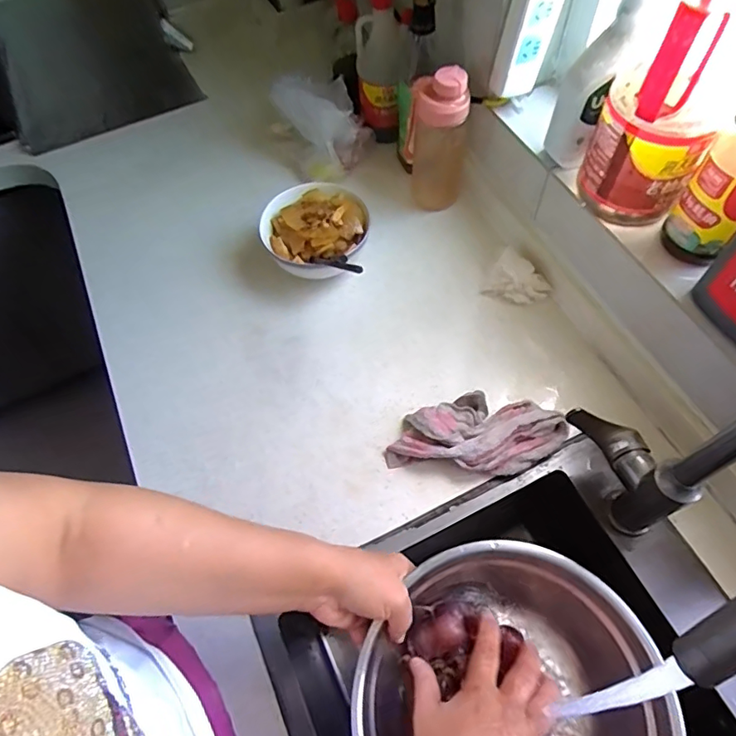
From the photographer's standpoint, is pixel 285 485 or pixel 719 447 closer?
pixel 719 447

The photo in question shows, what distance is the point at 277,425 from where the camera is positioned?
2.118 ft

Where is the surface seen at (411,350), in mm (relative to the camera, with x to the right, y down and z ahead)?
(57, -23, 687)

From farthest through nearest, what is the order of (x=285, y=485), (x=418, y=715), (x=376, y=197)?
(x=376, y=197), (x=285, y=485), (x=418, y=715)

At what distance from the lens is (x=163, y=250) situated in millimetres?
880

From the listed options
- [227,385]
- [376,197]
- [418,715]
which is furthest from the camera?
[376,197]

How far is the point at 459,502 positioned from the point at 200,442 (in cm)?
32.1

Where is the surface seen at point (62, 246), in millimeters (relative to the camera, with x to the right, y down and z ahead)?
(-627, -251, 1067)

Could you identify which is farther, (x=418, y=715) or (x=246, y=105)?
(x=246, y=105)

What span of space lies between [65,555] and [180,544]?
7.2cm

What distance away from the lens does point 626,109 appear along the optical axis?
49.9 cm

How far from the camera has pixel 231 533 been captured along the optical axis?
15.59 inches

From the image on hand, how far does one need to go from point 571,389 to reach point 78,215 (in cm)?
81.0

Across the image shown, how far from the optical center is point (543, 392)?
0.67 m

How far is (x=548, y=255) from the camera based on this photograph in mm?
689

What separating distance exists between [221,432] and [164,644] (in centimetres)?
25.4

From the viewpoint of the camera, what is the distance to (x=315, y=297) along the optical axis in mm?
738

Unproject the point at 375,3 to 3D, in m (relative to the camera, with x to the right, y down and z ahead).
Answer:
(0.011, -0.529, 0.749)

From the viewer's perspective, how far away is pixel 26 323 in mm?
1225

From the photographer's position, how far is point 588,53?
1.788ft

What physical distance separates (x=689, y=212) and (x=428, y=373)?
331 millimetres

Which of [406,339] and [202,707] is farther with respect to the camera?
[406,339]

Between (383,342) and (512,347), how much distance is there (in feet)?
0.58
